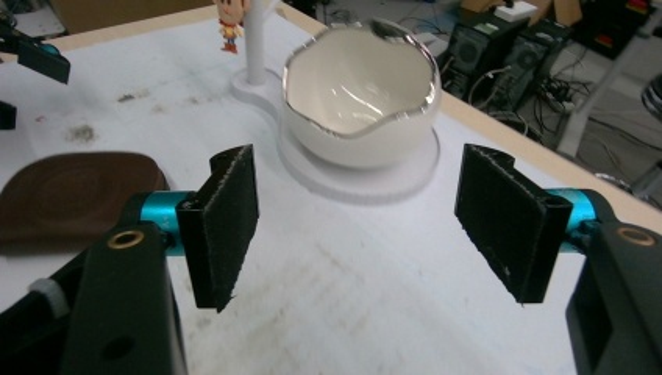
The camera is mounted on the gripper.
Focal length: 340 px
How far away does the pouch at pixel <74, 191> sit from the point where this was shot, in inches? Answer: Estimated at 9.8 in.
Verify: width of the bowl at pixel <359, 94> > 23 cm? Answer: no
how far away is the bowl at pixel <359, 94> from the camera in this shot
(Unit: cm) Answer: Around 32.9 cm.
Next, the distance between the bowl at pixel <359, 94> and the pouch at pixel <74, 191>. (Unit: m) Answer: Somewhere around 0.250 m.
